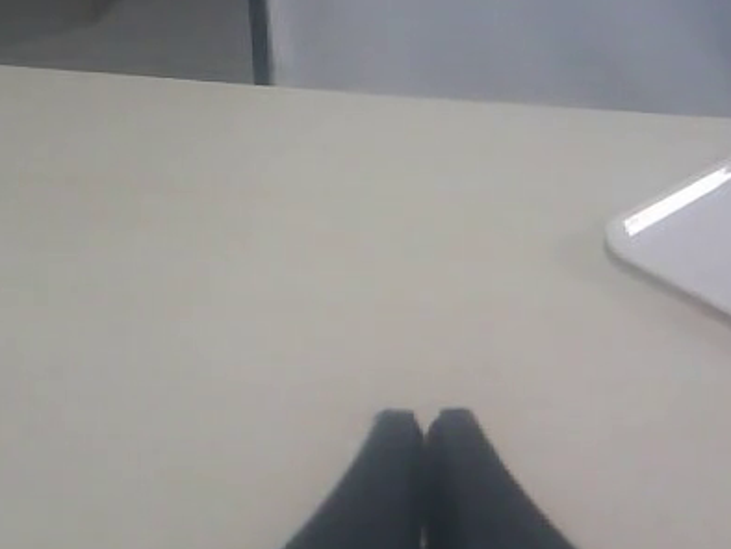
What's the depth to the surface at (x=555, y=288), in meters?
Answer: 0.471
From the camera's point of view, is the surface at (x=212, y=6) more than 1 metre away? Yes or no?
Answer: Yes.
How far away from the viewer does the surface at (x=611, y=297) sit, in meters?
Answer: 0.464
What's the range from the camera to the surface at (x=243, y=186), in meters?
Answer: 0.555
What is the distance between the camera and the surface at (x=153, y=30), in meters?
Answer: 2.370
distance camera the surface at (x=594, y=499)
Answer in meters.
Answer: 0.354
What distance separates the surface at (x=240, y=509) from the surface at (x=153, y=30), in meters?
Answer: 2.196
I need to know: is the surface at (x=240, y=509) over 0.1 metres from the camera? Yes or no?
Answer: Yes.
